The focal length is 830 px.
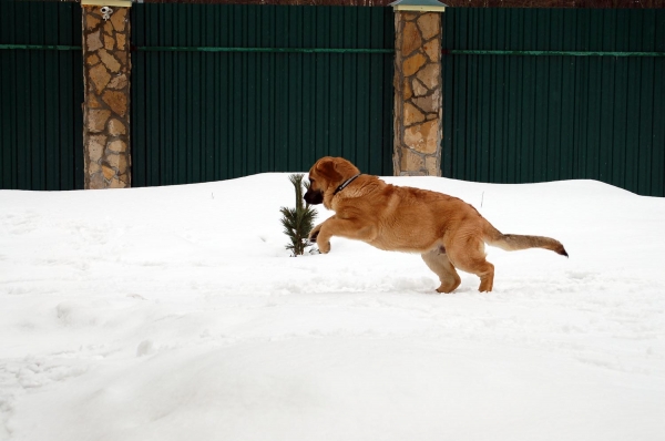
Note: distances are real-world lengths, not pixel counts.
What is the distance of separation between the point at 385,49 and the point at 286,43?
57.5 inches

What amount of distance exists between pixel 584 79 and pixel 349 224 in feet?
26.4

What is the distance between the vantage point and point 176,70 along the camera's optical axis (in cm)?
1225

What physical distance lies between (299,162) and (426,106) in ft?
6.77

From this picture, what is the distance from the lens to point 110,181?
12086 millimetres

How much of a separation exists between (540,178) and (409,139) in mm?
2312

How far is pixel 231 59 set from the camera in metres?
12.3

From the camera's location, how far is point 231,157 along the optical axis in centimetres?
1250

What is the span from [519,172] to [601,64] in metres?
2.04

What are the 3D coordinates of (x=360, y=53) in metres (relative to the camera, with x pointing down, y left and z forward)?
(-2.47, -0.42, 12.34)

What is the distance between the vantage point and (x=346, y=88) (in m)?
12.4

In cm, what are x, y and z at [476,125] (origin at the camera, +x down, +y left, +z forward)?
(-144, -218, 1265)

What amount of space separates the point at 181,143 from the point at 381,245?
7078 mm

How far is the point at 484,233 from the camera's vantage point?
5.90 m

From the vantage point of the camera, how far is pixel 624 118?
42.0 ft

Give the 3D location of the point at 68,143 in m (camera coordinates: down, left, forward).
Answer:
(-1.14, 3.90, 12.27)

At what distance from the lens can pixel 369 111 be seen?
12.5m

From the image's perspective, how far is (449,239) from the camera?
581 centimetres
